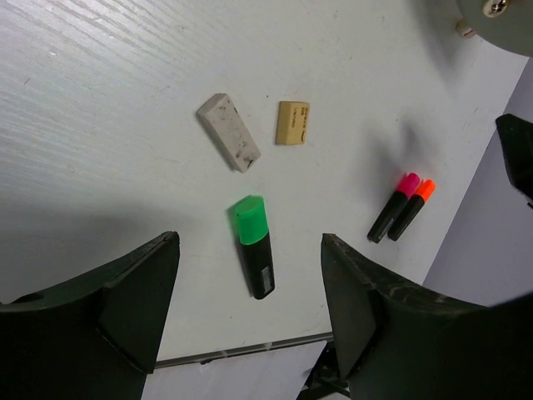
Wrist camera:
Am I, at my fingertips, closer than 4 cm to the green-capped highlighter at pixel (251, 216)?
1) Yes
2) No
2)
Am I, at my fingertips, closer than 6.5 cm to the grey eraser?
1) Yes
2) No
2)
